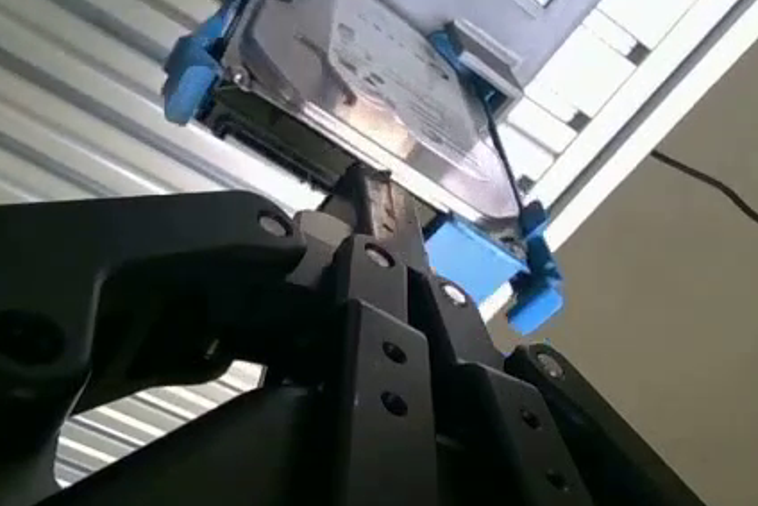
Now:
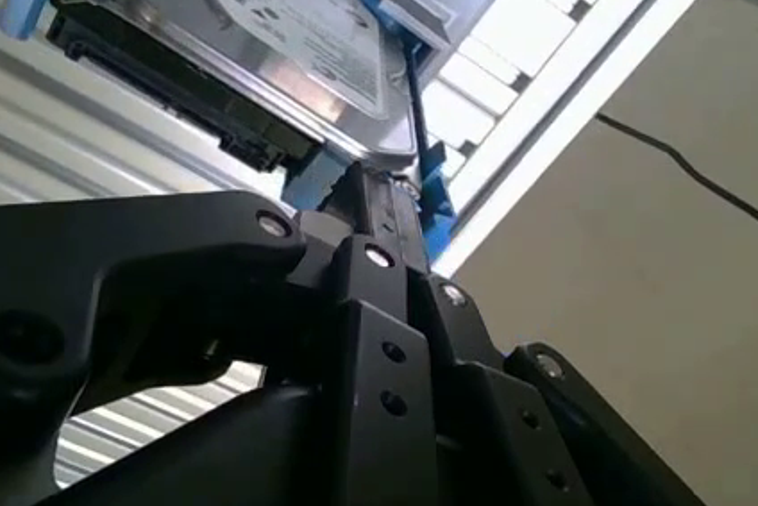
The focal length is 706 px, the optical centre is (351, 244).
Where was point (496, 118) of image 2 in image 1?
[554, 156]
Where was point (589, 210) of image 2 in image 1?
[606, 218]
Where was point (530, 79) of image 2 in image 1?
[588, 119]
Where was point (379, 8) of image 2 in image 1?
[458, 59]
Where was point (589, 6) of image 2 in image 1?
[648, 50]
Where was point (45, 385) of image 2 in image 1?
on the gripper
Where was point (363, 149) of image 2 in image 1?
[479, 215]
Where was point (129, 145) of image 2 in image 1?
[202, 181]
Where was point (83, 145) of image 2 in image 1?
[157, 181]
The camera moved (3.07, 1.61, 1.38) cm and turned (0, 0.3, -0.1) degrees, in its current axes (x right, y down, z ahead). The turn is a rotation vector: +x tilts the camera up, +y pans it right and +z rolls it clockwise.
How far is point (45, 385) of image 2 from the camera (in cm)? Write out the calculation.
Match in image 1: it moves with the camera, so can't triangulate
Depth by eye: about 6.5 cm
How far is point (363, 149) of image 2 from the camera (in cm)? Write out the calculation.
Match in image 1: (479, 215)
Lens distortion: small
Without the rotation = (479, 215) rotated by (0, -0.3, 0.1) degrees = (475, 215)
Parallax in x = 475 - 363 = 112 px
Pixels from centre = 475 - 351 = 124 px
Depth = (focal length * move right - pixels from centre * move ahead) / parallax = (706 * 3.07 - 124 * 1.38) / 112 = (2167.42 - 171.12) / 112 = 1996.3 / 112 = 17.8 cm
